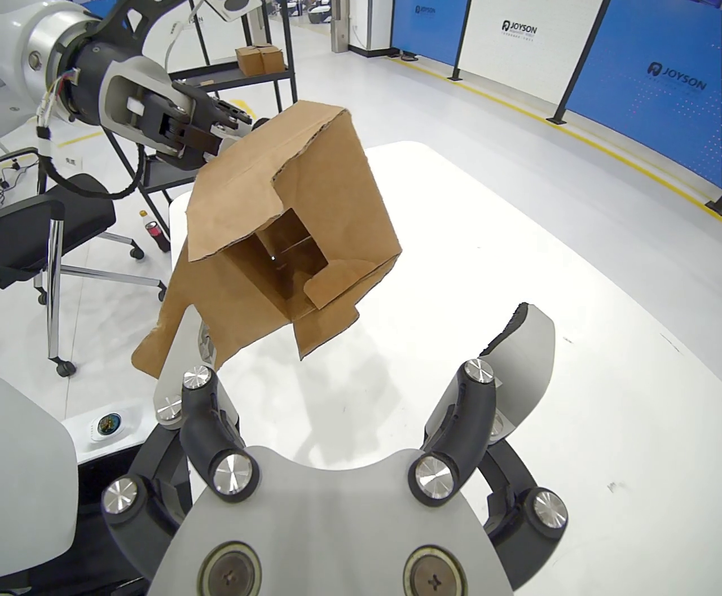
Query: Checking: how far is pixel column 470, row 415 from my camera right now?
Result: 6.8 cm
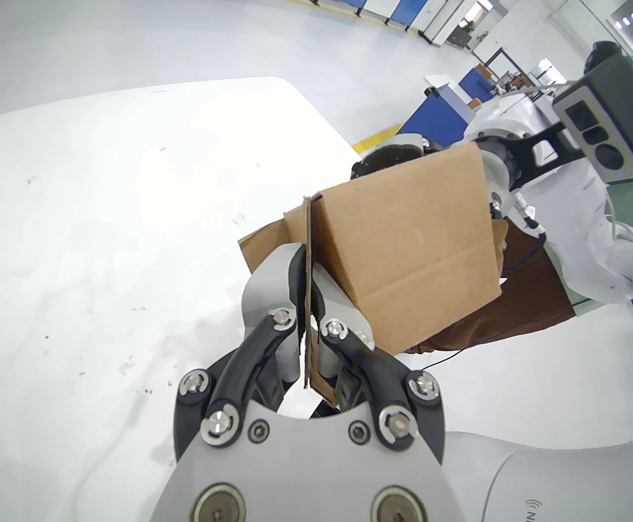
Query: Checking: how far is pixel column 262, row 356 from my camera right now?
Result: 7.5 cm
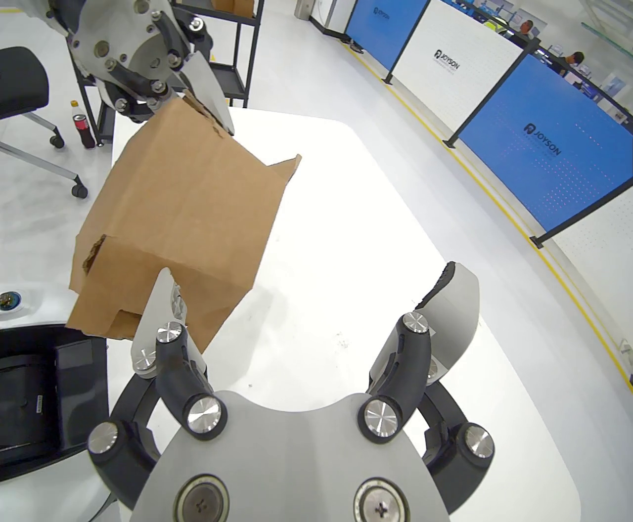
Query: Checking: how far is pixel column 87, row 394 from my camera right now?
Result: 56.5 cm
